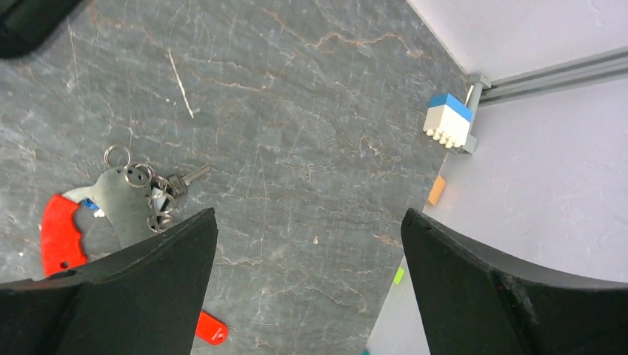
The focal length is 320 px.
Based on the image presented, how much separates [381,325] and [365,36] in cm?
41.7

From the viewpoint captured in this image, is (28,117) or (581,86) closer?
(28,117)

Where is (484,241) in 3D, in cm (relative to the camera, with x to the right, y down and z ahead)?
(23.8, 8.7, 44.0)

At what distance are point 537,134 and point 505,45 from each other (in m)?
0.146

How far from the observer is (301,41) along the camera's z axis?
1.262 feet

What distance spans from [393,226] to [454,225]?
0.351ft

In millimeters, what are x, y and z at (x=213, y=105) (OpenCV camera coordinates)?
(-103, -76, 333)

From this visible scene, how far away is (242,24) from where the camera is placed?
0.348m

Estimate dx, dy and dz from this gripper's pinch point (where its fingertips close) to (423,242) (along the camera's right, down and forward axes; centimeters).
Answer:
(4.4, 0.8, -2.9)

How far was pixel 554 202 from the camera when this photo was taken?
398 millimetres

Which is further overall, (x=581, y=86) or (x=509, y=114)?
(x=509, y=114)

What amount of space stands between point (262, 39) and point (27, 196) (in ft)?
0.871

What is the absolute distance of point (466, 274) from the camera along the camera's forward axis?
8.7cm

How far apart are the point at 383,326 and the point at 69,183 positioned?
432 millimetres

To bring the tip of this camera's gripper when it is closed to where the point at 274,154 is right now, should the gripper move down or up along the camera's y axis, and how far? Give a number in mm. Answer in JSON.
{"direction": "up", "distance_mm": 44}

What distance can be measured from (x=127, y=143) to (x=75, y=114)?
4.6 cm

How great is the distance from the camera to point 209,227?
0.136 m

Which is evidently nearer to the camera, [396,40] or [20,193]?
[20,193]

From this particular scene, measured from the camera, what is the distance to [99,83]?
0.927ft

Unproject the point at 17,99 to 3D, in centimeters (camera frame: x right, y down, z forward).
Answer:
(-23.7, -6.4, 25.5)

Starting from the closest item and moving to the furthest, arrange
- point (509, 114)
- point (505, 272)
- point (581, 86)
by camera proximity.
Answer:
1. point (505, 272)
2. point (581, 86)
3. point (509, 114)

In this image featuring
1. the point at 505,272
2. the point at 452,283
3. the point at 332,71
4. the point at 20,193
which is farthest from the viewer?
the point at 332,71

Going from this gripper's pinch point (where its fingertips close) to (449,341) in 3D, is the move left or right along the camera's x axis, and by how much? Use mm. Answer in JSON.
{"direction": "right", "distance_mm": 44}

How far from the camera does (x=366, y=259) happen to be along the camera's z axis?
436 millimetres

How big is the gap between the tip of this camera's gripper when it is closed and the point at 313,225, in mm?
248

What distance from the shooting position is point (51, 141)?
0.872 ft

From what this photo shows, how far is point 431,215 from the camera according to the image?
0.537 m
